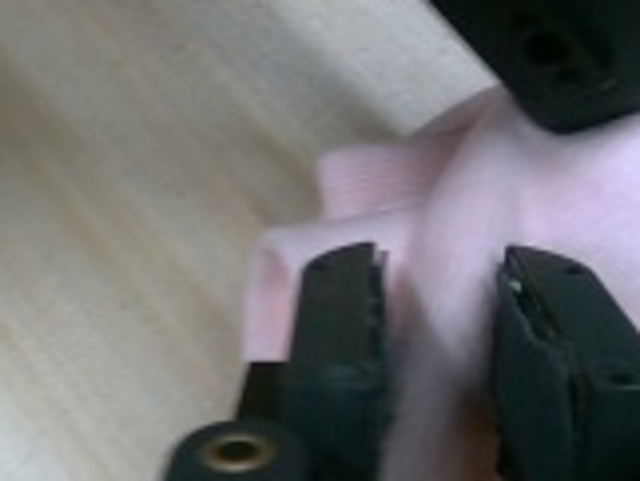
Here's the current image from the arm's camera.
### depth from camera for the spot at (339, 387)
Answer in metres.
0.070 metres

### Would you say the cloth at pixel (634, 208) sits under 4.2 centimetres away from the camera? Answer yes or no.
No

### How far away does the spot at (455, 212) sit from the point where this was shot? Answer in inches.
3.7 inches

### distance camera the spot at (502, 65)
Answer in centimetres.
10.9 centimetres

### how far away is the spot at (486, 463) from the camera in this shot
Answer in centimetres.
8.9 centimetres

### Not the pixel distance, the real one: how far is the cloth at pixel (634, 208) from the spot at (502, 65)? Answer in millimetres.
26 millimetres

